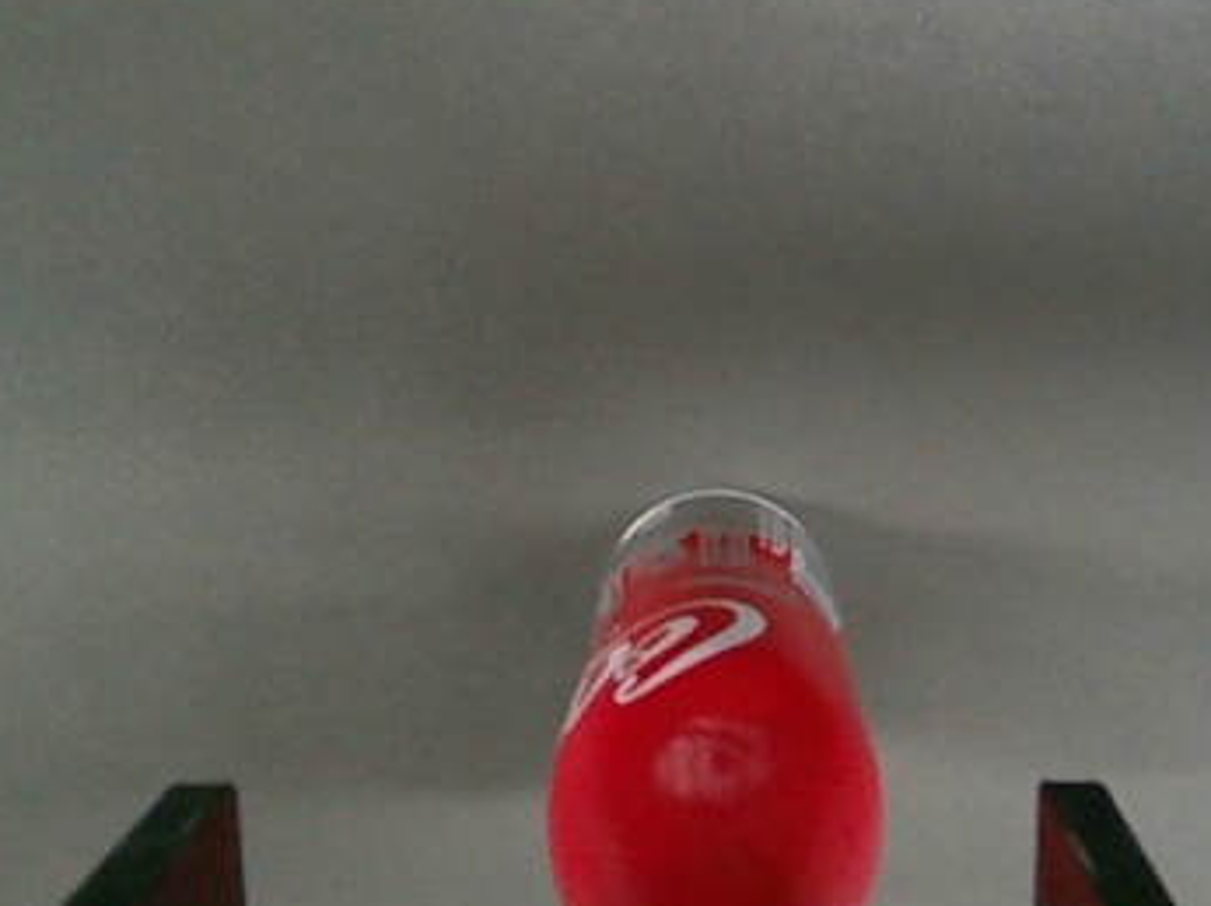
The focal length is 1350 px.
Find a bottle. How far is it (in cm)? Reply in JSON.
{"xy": [708, 851], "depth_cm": 16.6}
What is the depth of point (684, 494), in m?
0.301
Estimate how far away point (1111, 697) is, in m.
0.307
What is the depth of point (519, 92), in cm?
29.1
